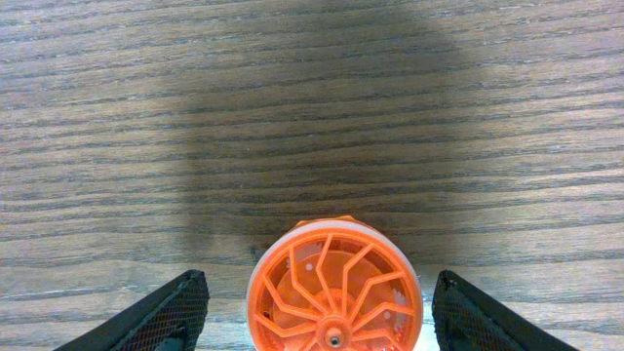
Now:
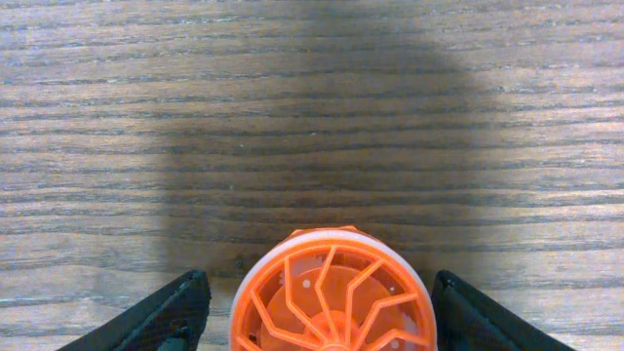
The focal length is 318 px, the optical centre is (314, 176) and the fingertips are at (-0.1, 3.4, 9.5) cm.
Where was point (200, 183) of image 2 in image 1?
[214, 184]
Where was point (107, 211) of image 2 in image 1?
[135, 212]
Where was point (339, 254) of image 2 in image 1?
[337, 241]
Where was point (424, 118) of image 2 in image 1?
[410, 115]
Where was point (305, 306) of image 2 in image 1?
[308, 285]
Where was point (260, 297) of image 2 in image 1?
[271, 280]
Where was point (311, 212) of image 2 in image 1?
[312, 204]
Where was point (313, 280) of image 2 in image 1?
[314, 264]
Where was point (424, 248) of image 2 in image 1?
[414, 232]
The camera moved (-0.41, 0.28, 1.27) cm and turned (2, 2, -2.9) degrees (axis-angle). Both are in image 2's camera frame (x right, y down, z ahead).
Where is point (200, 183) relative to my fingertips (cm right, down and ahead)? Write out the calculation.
Match in image 1: (214, 184)
Lens distortion: small
Without the rotation = (214, 184) rotated by (-2, -2, 2.9) degrees = (201, 190)
Parallax in y = 190 − 183 = 7 px, too small to triangulate
Depth ≈ 10.3 cm
Right of the camera = (x − centre x) × depth ÷ focal length = (200 − 314) × 10.3 ÷ 318 = -3.7 cm
Down from the camera = (y − centre y) × depth ÷ focal length = (183 − 176) × 10.3 ÷ 318 = 0.2 cm
From the fingertips = (right, down, depth) − fingertips = (-3.7, 0.2, 10.3) − (-0.1, 3.4, 9.5) = (-3.6, -3.2, 0.8) cm
Between the fingers? no
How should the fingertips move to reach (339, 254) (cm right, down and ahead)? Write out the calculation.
Match in image 1: (337, 241)
Lens distortion: small
Without the rotation = (337, 241) rotated by (-2, -2, 2.9) degrees = (322, 253)
Parallax in x = 322 − 339 = -17 px
Pixels from centre = 322 − 314 = 8 px
Depth = (focal length × move right − pixels from centre × move ahead) ÷ parallax = (318 × (-0.41) − 8 × 1.27) ÷ (-17) = (-130.38 − 10.16) ÷ (-17) = -140.54 ÷ (-17) = 8.3 cm
Right of the camera = (x − centre x) × depth ÷ focal length = (339 − 314) × 8.3 ÷ 318 = 0.7 cm
Down from the camera = (y − centre y) × depth ÷ focal length = (254 − 176) × 8.3 ÷ 318 = 2.0 cm
From the fingertips = (right, down, depth) − fingertips = (0.7, 2.0, 8.3) − (-0.1, 3.4, 9.5) = (0.8, -1.4, -1.2) cm
Between the fingers? maybe
